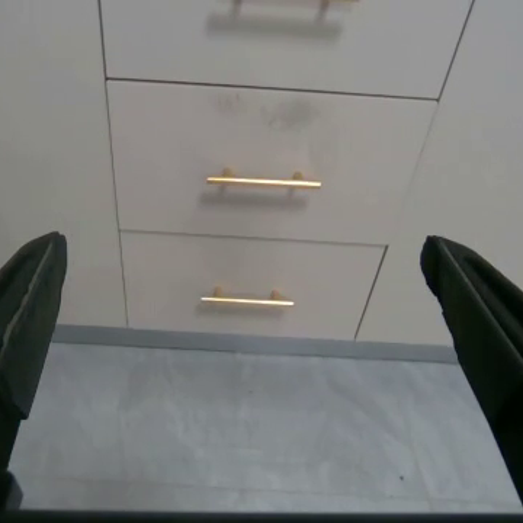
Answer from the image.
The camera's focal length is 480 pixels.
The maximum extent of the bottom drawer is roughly 0.405 meters.
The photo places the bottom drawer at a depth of 0.763 meters.
